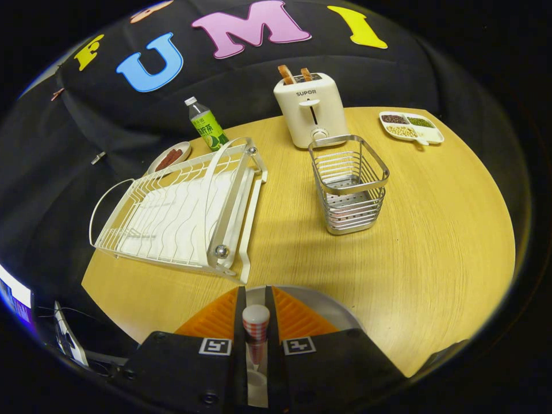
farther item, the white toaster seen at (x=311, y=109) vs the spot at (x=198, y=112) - The spot at (x=198, y=112).
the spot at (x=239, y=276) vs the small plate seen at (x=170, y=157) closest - The spot at (x=239, y=276).
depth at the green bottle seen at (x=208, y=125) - 41.2 cm.
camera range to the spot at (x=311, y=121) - 31.6 cm.
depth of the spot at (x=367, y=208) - 20.5 cm.
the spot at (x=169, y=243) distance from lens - 31.3 cm.
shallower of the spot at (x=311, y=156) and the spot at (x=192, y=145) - The spot at (x=311, y=156).
